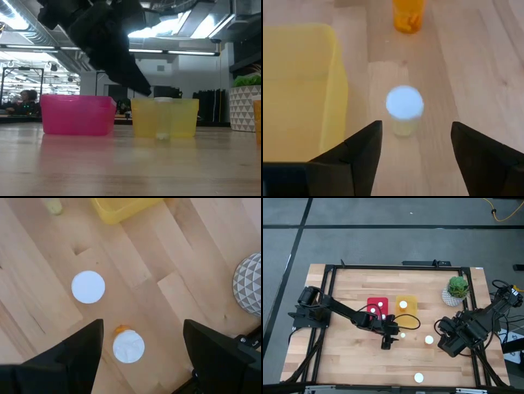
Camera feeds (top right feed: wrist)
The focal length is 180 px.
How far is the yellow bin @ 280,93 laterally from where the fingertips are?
Left by 144 mm
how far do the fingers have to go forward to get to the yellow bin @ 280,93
86 mm
